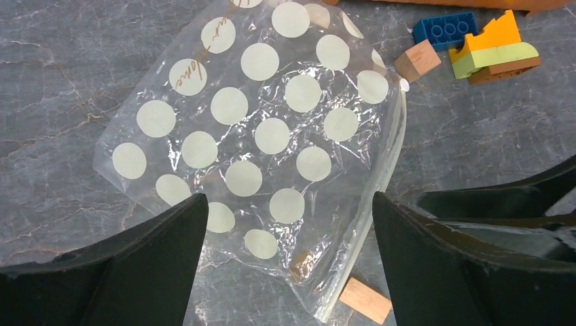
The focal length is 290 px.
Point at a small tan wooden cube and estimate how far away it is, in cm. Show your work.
Pixel: (418, 60)
Edges: (408, 49), (424, 74)
Size in pixels = sqrt((424 - 408)^2 + (74 - 49)^2) = 30 px
Physical size: about 3.1 cm
Depth = focal length * physical size / size in pixels = 290 * 3.1 / 30 = 30.0 cm
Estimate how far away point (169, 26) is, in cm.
30.3
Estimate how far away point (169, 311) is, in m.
0.10
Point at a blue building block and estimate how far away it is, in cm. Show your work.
Pixel: (445, 30)
Edges: (413, 37), (477, 27)
Size in pixels = sqrt((477 - 413)^2 + (37 - 27)^2) = 65 px
Physical size: about 7.0 cm
Depth = focal length * physical size / size in pixels = 290 * 7.0 / 65 = 31.2 cm
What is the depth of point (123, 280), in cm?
7.5
